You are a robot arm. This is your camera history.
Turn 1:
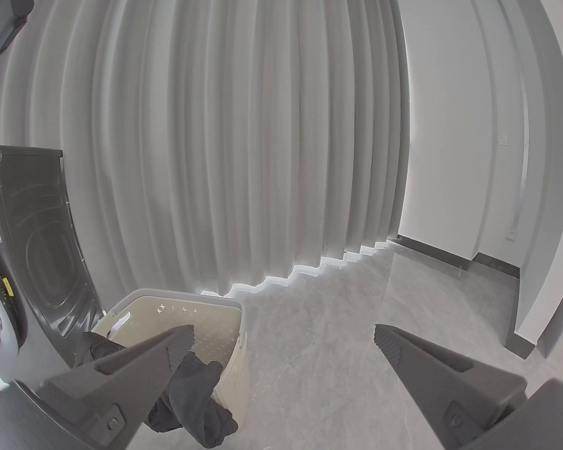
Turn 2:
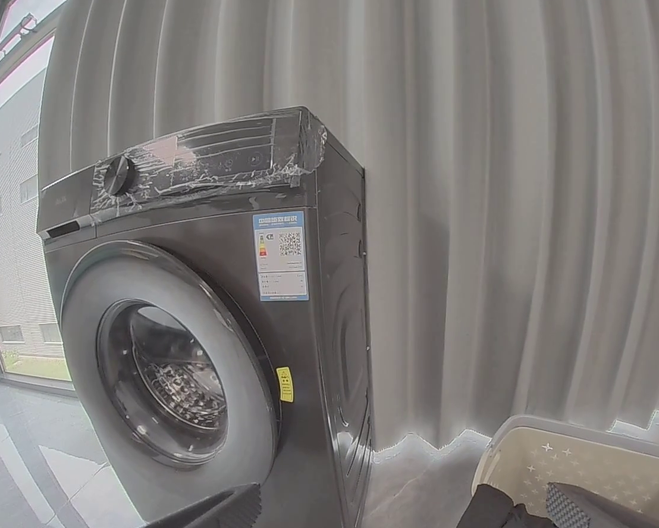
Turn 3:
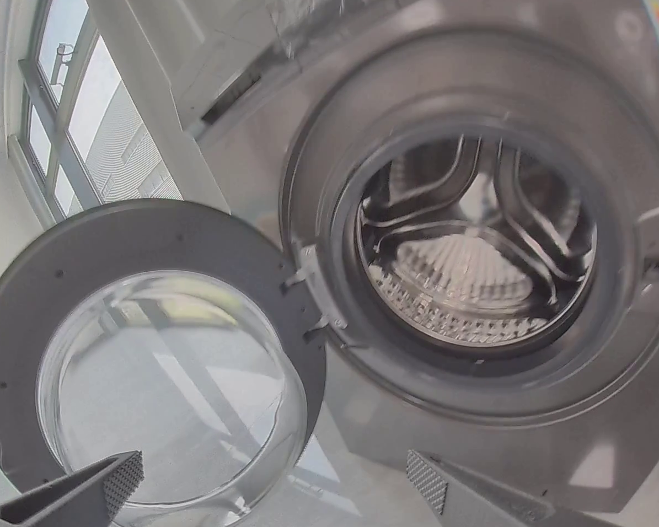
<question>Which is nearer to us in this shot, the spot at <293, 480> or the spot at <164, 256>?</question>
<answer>The spot at <164, 256>.</answer>
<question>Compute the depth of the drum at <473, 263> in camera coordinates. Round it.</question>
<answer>~56 cm.</answer>
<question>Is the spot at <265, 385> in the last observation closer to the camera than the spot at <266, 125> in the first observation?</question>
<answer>Yes.</answer>
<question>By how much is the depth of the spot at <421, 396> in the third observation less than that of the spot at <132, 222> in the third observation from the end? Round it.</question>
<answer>34 cm.</answer>
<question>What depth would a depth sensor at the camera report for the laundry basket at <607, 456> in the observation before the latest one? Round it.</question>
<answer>~33 cm.</answer>
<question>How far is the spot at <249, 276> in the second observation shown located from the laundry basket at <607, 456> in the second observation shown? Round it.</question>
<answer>~66 cm.</answer>
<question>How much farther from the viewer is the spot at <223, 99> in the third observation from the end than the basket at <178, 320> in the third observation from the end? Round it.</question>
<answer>~24 cm.</answer>
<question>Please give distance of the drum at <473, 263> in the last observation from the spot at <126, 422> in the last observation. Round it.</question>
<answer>~63 cm.</answer>
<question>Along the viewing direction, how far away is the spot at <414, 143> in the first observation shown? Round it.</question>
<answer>~144 cm.</answer>
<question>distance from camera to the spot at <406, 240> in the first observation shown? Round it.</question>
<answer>~165 cm.</answer>
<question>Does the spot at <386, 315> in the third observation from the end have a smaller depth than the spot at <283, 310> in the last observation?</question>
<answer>No.</answer>
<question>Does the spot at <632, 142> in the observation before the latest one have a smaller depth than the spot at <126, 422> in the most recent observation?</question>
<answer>No.</answer>
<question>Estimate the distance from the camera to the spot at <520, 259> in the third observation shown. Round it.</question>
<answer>~51 cm.</answer>
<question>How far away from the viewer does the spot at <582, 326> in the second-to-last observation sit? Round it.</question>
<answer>~67 cm.</answer>
